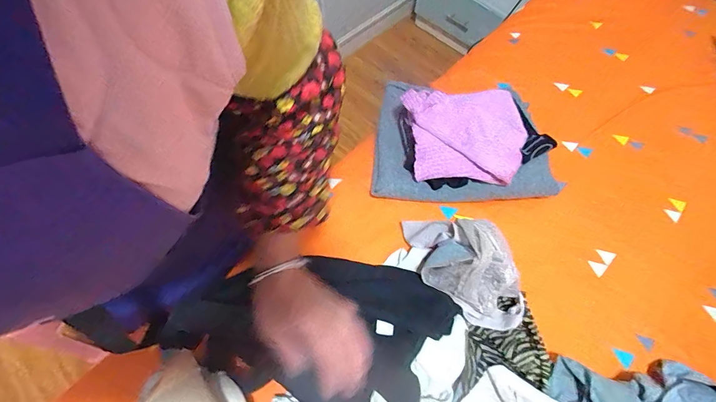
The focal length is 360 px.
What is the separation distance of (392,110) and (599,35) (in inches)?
23.91

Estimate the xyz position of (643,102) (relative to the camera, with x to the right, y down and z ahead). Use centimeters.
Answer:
(61.7, -21.4, 77.5)

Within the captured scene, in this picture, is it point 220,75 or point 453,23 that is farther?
point 453,23

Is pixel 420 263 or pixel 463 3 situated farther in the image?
pixel 463 3

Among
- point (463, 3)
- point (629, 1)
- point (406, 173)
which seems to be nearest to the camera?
point (406, 173)

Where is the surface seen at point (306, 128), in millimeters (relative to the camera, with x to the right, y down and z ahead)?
(-44, -63, 309)

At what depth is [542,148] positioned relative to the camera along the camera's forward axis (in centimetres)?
61.0

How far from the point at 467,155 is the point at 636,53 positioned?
610mm

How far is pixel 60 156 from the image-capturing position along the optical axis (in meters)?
0.124

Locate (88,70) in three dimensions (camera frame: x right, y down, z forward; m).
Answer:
(-0.085, -0.041, 0.113)

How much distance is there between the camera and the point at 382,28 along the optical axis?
154.9cm

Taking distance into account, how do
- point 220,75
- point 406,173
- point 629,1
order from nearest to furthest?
1. point 220,75
2. point 406,173
3. point 629,1

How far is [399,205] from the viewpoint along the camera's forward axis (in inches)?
24.65

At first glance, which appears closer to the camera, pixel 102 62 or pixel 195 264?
pixel 102 62

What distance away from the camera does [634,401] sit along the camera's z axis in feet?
1.500

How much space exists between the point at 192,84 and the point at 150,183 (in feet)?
0.167

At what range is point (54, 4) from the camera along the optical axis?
3.90 inches

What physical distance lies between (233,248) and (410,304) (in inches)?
9.62

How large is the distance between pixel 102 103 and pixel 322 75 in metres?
0.191

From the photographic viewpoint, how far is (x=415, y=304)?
1.468 feet

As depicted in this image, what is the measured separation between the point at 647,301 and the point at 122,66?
2.414ft

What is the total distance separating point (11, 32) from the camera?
0.097 meters

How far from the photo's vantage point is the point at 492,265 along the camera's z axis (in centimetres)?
45.8
